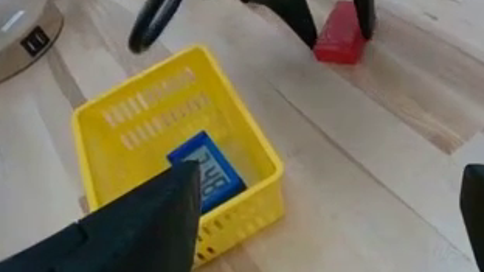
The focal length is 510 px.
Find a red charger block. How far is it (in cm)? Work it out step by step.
Location: (338, 48)
Edges: (324, 26), (364, 42)
Apparent size = √((364 - 324)² + (42 - 26)²) = 43 px
Physical size ≈ 3.6 cm
Distance from the camera = focal length × physical size / apparent size = 510 × 3.6 / 43 = 42.7 cm
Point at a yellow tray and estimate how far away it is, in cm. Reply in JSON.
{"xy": [177, 101], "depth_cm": 40.0}
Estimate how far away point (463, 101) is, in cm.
35.8
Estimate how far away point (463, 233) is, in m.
0.294
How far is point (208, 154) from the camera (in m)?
0.360
